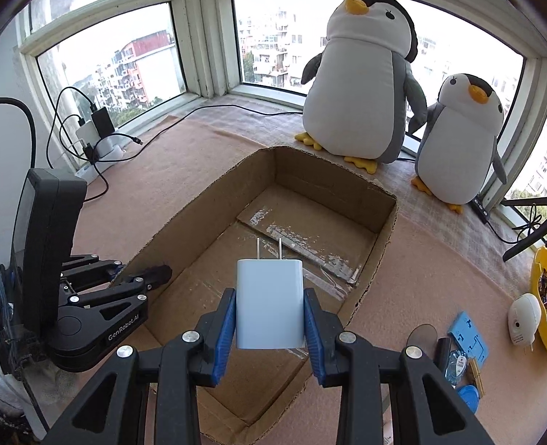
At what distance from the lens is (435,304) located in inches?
7.62

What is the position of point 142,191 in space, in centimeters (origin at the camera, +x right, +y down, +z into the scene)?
(-21.1, -5.2, 31.6)

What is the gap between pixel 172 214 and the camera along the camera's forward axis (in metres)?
0.283

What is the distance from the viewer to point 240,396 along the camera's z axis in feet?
0.485

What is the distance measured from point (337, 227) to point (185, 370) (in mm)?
227

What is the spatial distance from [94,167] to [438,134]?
614mm

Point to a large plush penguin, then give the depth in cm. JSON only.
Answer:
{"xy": [361, 82], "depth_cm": 25.2}

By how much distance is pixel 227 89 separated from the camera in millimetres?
550

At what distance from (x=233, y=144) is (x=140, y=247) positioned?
0.235 meters

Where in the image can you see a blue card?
(469, 334)

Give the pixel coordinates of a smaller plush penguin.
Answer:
[459,140]

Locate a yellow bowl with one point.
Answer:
(542, 265)

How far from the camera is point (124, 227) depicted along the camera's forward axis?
273 mm

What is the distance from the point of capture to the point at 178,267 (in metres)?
0.216

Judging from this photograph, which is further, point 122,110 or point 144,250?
point 122,110

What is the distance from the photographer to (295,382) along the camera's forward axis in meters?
0.139

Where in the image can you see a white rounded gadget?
(523, 320)

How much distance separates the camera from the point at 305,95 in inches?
18.51

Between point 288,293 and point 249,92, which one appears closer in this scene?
point 288,293

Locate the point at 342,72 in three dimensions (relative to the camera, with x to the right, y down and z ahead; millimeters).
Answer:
(99, -215, 259)

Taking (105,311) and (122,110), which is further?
(122,110)

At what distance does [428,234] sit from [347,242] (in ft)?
0.417

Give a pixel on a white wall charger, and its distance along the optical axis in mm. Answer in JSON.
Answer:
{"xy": [269, 304], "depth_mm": 106}
